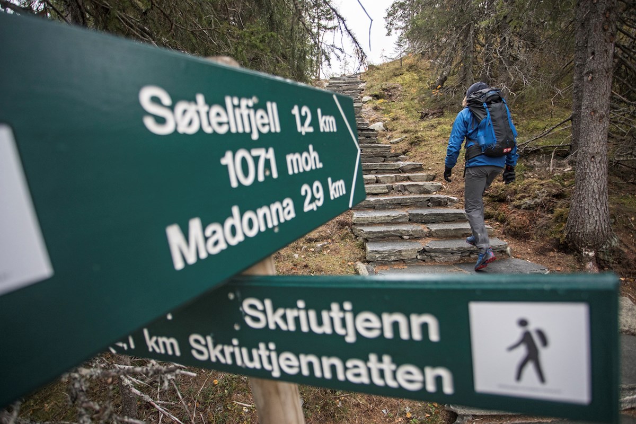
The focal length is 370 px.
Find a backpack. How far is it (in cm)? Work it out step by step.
Location: (491, 124)
Edges: (486, 88), (495, 157)
Size in the image = sqrt((495 - 486)**2 + (157 - 88)**2) = 70 px
Physical size ~ 58.4 cm
Depth = focal length * physical size / size in the image = 370 * 58.4 / 70 = 308.7 cm
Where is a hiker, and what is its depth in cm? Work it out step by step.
Location: (479, 159)
Edges: (478, 268), (480, 82)
Size in the image = sqrt((480 - 478)**2 + (268 - 82)**2) = 186 px
Physical size ~ 163.1 cm
Depth = focal length * physical size / size in the image = 370 * 163.1 / 186 = 324.4 cm
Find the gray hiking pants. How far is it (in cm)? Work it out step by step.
Location: (476, 201)
Edges: (479, 166), (479, 252)
Size in the image = 252 - 166 = 86 px
Physical size ~ 75.6 cm
Depth = focal length * physical size / size in the image = 370 * 75.6 / 86 = 325.3 cm
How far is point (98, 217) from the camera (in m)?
0.907
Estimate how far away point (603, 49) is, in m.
3.271
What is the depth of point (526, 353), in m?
1.004
